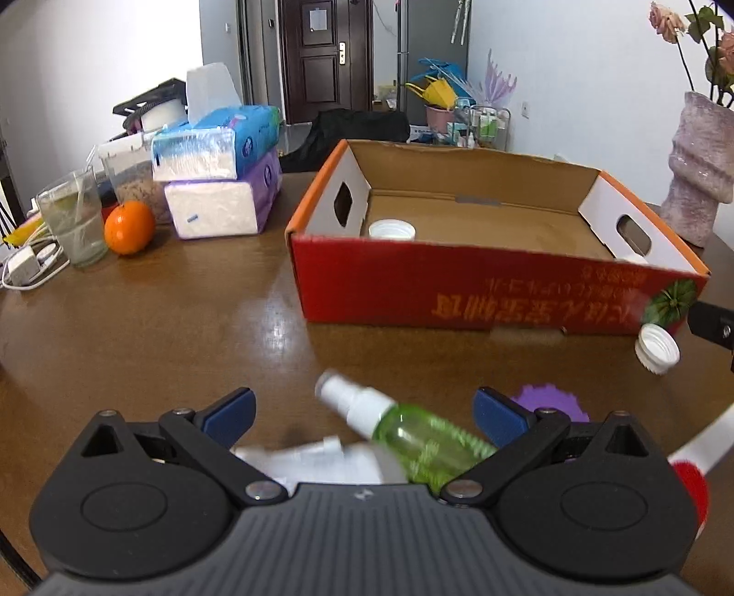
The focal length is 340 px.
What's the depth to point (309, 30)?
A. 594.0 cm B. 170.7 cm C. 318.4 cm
C
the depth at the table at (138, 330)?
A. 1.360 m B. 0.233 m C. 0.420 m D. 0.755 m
B
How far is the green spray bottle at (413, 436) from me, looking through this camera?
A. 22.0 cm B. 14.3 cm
B
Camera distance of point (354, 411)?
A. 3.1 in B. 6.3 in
B
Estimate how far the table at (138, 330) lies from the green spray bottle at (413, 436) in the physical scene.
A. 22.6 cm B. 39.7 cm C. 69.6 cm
A
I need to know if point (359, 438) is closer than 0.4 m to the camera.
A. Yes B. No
A
